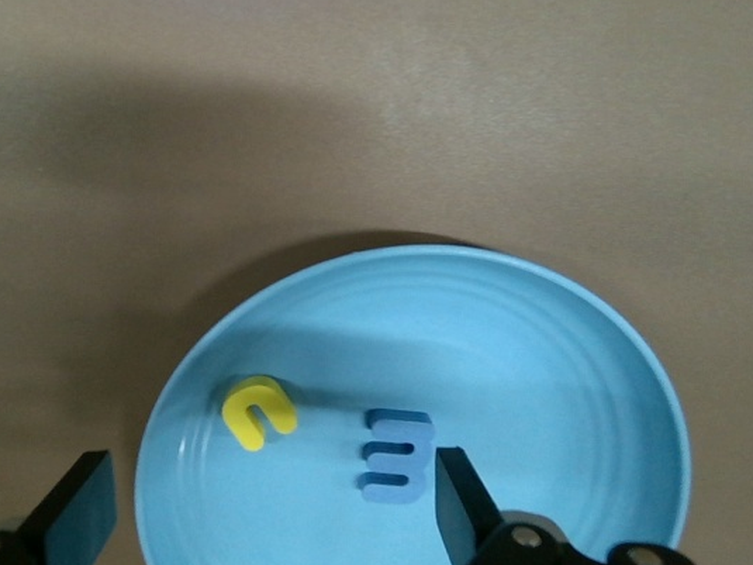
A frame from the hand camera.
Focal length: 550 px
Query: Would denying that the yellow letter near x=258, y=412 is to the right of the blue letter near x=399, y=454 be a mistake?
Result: No
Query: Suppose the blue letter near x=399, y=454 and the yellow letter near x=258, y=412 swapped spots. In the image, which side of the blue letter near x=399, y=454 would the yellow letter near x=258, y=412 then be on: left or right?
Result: Right
